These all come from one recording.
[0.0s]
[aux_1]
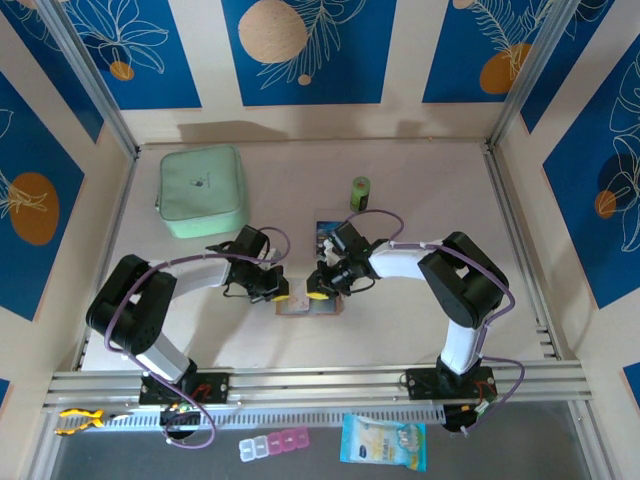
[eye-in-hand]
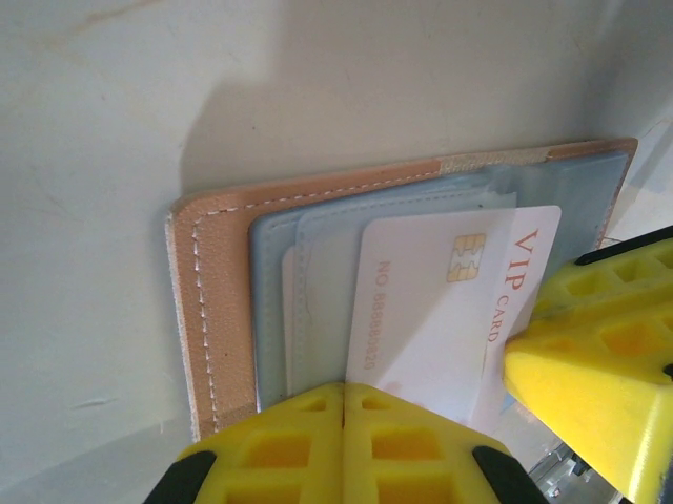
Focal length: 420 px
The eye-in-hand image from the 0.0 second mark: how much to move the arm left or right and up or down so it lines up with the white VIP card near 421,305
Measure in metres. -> Right: 0.017 m and up: 0.021 m.
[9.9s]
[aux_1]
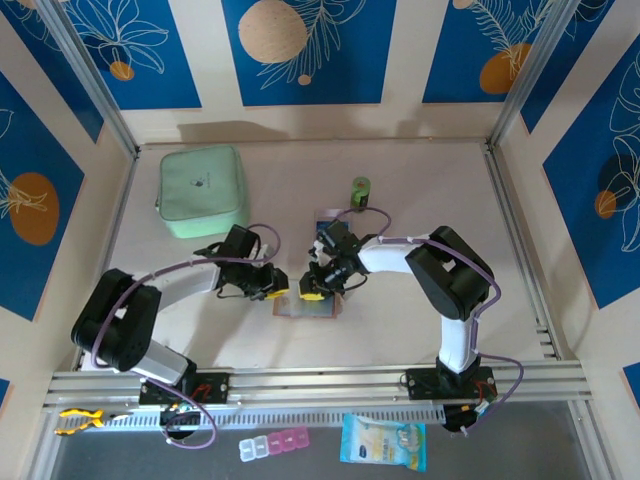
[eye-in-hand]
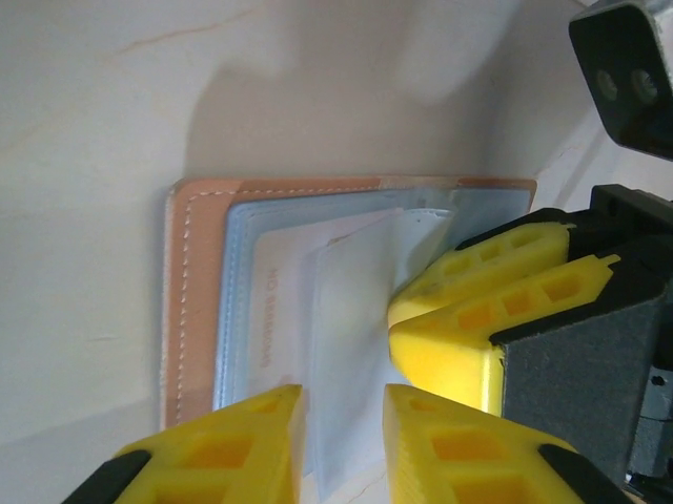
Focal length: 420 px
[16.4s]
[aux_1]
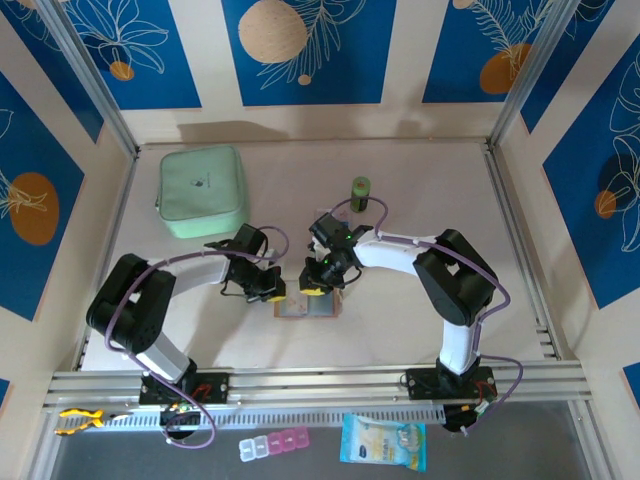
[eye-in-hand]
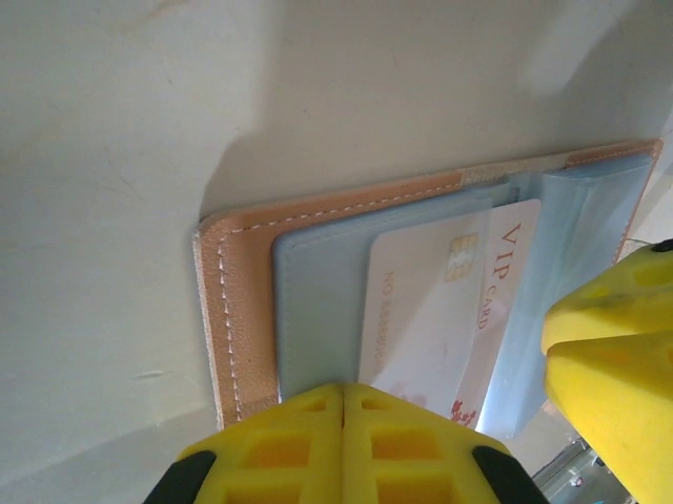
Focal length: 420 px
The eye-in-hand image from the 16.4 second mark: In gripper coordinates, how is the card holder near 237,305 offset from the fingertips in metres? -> Left: 0.019 m, up: 0.032 m and back: 0.008 m.
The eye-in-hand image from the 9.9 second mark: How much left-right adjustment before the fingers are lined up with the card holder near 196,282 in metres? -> Left: 0.032 m.
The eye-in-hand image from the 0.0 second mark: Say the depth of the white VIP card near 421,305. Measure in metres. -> 0.093 m.
